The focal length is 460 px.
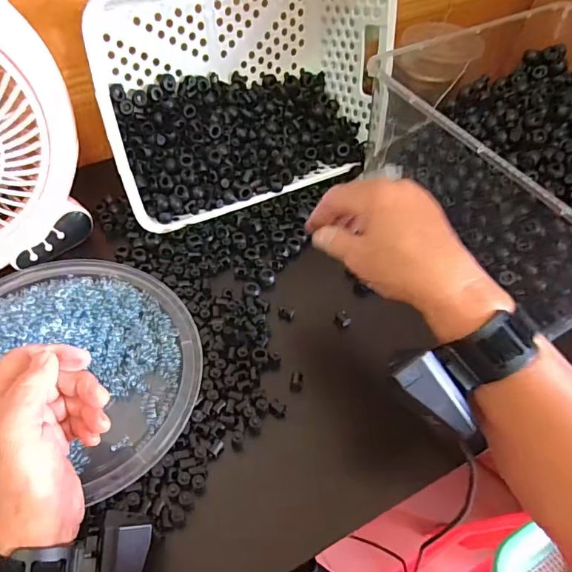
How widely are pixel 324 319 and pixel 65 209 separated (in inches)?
11.29

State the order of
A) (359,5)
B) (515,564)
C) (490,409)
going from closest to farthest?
(490,409), (515,564), (359,5)

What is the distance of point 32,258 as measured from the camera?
0.436 metres

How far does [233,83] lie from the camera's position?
1.838 ft

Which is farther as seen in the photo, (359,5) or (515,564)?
(359,5)

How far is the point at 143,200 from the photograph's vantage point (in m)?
0.479

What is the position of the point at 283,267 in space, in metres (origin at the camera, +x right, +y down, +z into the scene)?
(-0.004, -0.018, 0.498)

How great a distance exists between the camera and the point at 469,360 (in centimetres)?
31.7

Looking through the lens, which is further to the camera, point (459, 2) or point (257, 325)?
point (459, 2)

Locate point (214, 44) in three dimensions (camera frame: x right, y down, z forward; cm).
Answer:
(-8.1, -26.5, 53.6)

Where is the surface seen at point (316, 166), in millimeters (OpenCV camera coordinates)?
(34, -140, 573)

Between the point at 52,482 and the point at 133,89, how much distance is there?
42.1 cm

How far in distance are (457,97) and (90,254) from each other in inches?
17.43

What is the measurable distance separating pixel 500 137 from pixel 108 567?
537mm

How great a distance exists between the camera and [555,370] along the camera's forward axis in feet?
1.025

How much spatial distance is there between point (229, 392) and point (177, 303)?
0.102m

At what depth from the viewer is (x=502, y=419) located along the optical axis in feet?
1.046

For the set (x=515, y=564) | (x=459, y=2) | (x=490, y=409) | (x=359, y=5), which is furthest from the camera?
(x=459, y=2)

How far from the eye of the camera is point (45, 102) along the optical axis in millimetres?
396

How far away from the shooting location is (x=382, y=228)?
1.091 ft

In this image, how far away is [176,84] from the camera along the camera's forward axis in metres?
0.523

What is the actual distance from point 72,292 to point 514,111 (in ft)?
1.625
